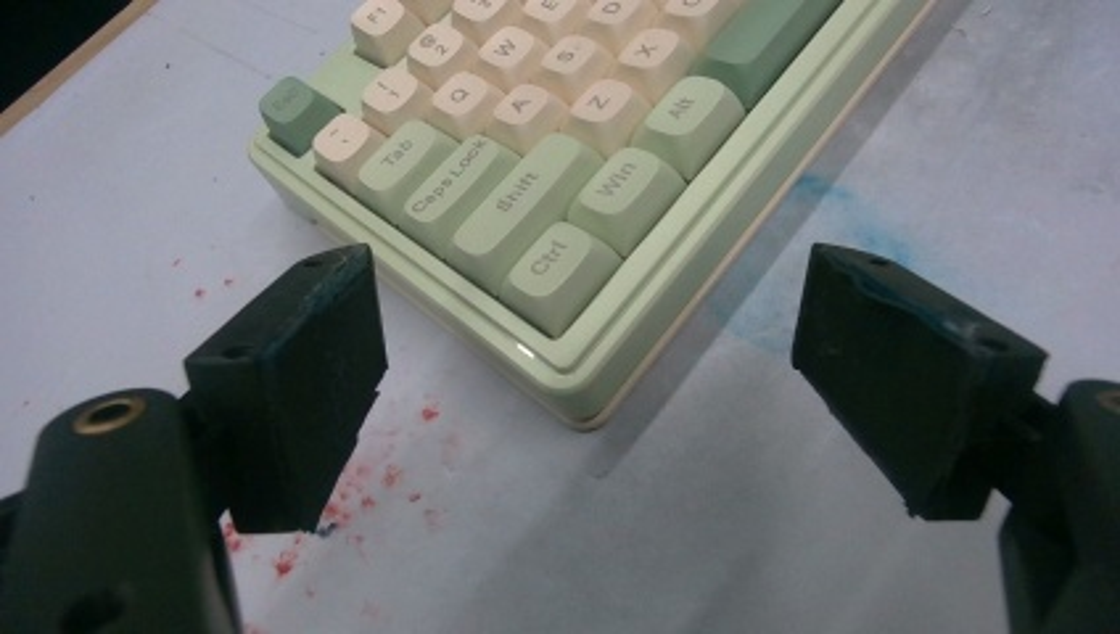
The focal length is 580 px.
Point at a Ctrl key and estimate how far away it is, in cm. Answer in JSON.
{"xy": [566, 268], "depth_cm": 11.8}
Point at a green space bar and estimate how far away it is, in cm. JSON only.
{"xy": [767, 33], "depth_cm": 13.3}
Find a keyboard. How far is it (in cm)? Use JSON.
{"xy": [558, 146], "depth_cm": 13.4}
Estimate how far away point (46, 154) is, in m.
0.283
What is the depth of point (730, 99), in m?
0.129
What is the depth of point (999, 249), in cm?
12.1
